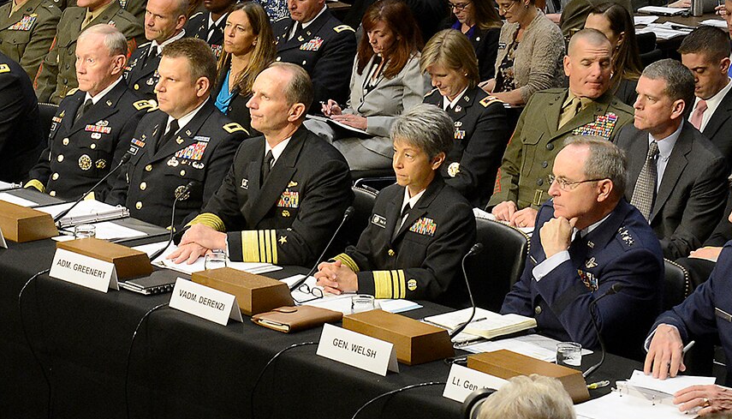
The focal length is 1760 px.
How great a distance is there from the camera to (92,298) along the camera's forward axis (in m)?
4.56

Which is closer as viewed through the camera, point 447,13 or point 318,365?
point 318,365

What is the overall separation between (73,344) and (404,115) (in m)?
1.13

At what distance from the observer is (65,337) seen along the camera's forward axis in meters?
4.65

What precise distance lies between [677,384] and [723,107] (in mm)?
2502

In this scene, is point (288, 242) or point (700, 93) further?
point (700, 93)

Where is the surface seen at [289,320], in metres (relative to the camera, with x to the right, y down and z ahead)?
(-0.18, 0.27, 4.24)

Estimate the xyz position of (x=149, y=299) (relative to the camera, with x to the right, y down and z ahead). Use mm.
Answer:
(-557, 231, 4495)

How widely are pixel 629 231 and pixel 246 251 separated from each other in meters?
1.16

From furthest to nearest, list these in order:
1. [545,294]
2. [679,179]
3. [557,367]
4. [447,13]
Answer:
1. [447,13]
2. [679,179]
3. [545,294]
4. [557,367]

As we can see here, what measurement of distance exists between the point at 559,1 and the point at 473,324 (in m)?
5.41

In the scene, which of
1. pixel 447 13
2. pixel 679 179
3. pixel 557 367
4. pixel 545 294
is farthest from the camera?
pixel 447 13

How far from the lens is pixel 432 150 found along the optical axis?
16.0 feet

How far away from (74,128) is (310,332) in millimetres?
2144

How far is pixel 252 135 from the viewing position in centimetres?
572

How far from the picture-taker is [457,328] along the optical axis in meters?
4.31

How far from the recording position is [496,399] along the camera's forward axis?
324 centimetres

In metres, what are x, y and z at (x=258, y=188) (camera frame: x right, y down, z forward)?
(-0.33, -0.06, 5.41)

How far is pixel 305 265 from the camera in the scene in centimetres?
523

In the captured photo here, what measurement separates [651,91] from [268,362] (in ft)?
6.47

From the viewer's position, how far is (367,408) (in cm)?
388

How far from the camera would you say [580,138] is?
4.66 meters

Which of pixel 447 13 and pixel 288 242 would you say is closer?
pixel 288 242
